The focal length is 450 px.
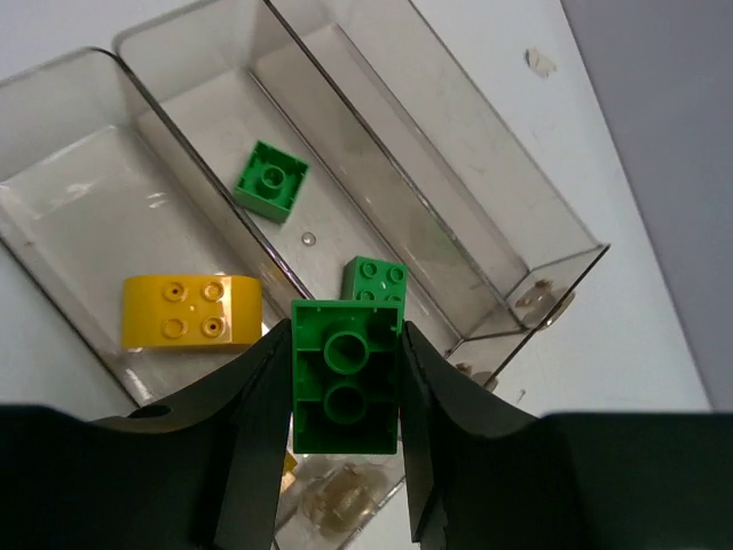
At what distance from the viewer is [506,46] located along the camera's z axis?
14.08 inches

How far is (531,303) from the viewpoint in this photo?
10.41 inches

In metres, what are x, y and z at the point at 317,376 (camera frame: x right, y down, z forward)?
(-0.014, 0.028, 0.132)

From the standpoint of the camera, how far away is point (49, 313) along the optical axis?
0.704ft

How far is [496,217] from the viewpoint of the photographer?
1.015 feet

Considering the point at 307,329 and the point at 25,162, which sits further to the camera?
the point at 25,162

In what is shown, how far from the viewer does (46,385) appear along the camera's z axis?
20.8 cm

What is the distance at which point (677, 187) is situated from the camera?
34.1 centimetres

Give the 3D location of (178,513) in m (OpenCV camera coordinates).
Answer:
(-0.025, 0.031, 0.060)

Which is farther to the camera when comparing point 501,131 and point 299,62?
point 501,131

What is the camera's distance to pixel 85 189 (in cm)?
23.0

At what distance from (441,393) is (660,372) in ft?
1.09

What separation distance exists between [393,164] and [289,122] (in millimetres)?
88

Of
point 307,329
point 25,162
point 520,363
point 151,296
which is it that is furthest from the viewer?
point 520,363

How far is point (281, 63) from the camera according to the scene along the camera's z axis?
0.811 ft

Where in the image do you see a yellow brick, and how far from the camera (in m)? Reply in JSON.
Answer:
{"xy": [189, 311], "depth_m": 0.196}

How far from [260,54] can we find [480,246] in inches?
7.16

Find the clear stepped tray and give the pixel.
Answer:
[345, 103]

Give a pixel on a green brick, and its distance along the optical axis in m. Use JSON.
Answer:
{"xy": [345, 379], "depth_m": 0.129}

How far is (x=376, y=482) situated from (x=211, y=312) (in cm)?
10.6
